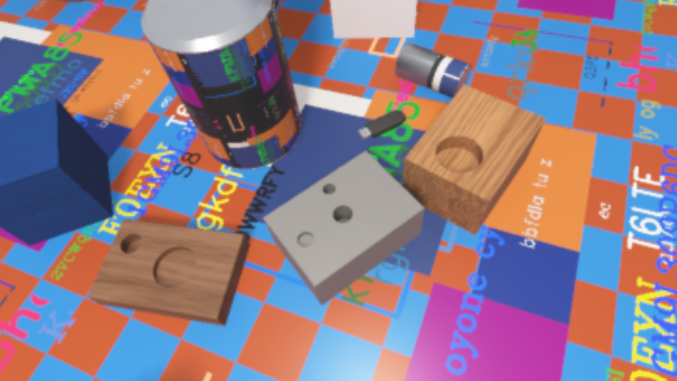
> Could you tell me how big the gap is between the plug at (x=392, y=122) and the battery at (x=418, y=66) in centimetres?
2.7 centimeters.
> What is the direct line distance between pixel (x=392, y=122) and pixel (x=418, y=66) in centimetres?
4.6 centimeters.
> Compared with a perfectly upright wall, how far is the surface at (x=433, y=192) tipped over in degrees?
0 deg.
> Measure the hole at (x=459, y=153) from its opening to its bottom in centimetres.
1.1 centimeters.
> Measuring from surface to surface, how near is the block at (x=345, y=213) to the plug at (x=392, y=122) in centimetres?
3.4 centimeters.
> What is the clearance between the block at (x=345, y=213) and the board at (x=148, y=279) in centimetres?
1.6 centimeters.
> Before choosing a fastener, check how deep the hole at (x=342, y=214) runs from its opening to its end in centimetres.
1.6 centimeters.
